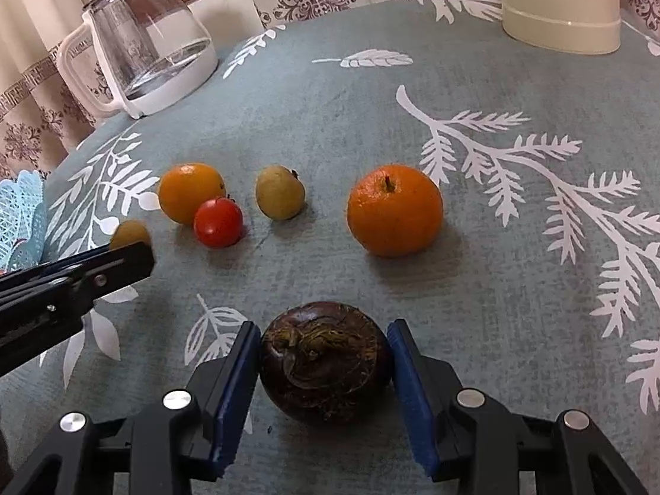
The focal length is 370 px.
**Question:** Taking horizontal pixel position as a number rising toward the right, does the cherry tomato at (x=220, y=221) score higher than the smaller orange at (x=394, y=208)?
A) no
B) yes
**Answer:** A) no

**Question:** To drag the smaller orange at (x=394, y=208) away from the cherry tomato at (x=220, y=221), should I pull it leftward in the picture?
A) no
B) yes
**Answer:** A) no

